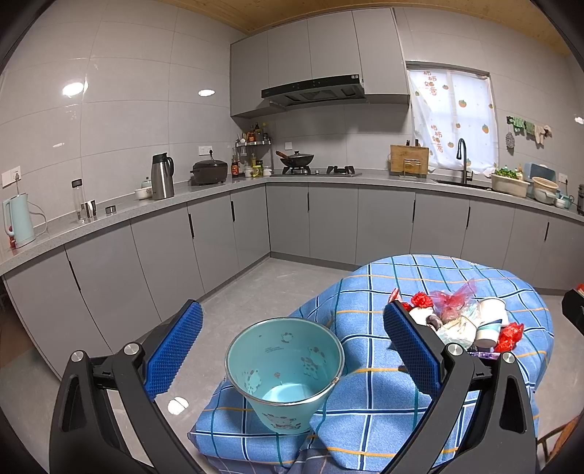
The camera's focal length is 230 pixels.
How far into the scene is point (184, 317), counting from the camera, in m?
0.092 m.

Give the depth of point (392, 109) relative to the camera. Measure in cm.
169.8 cm.

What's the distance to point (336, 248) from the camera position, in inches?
72.0 in.

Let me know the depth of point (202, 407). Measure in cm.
73.0 cm.

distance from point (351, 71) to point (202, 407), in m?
2.433 m.

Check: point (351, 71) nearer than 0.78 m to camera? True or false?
False.

